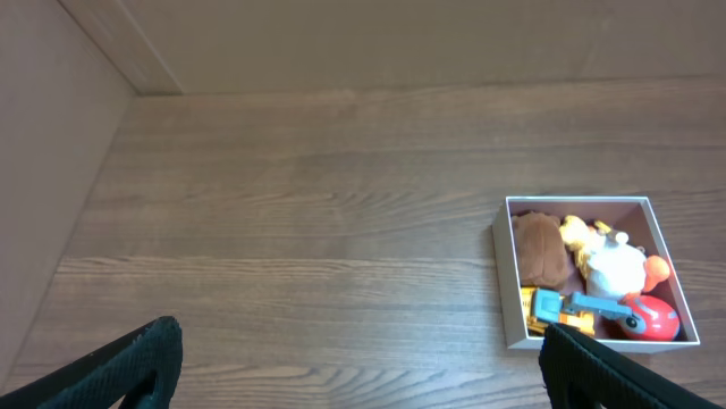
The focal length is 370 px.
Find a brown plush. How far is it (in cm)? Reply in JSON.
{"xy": [542, 268], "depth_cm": 48.0}
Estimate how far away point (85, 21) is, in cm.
62.7
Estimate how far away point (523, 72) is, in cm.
70.8
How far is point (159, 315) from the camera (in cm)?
56.7
